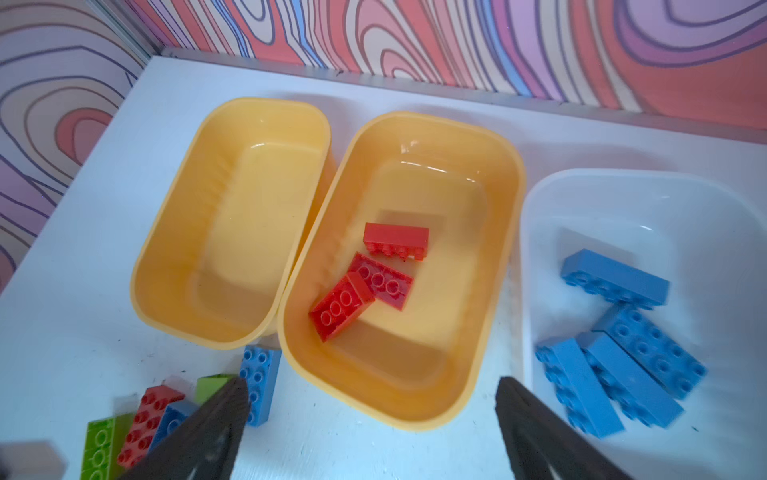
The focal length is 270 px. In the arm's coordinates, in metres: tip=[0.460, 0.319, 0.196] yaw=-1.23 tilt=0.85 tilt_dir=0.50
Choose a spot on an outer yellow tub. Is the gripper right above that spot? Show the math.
Outer yellow tub: pixel (183, 233)
Spot straight below the gripper: (398, 364)
Offset right in the picture: about -0.236 m
Offset up in the picture: about 0.129 m
Picture right, in the arm's axes = (cos(yaw), sin(yaw)) = (cos(-1.23), sin(-1.23)) = (0.334, -0.942)
Picture up, in the arm's axes = (-sin(yaw), cos(yaw)) = (0.942, 0.334)
Move = offset right * picture right + offset up * picture up = -0.236 * (0.334, -0.942) + 0.129 * (0.942, 0.334) = (0.043, 0.265) m
Goal = tip + move = (0.460, 0.319) + (0.043, 0.265) = (0.503, 0.584) m
Length of the move = sqrt(0.043^2 + 0.265^2) = 0.268 m
Lined up (within 0.02 m)? 0.268 >= 0.02, so no
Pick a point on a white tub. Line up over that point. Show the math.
White tub: pixel (622, 207)
Spot straight below the gripper: (398, 364)
Offset right in the picture: about 0.214 m
Offset up in the picture: about 0.126 m
Picture right, in the arm's axes = (cos(yaw), sin(yaw)) = (cos(-1.23), sin(-1.23)) = (0.334, -0.942)
Picture up, in the arm's axes = (-sin(yaw), cos(yaw)) = (0.942, 0.334)
Move = offset right * picture right + offset up * picture up = 0.214 * (0.334, -0.942) + 0.126 * (0.942, 0.334) = (0.190, -0.160) m
Goal = tip + move = (0.460, 0.319) + (0.190, -0.160) = (0.650, 0.159) m
Length of the move = sqrt(0.190^2 + (-0.160)^2) = 0.248 m
Lined up before moving (within 0.02 m)? 0.248 >= 0.02, so no
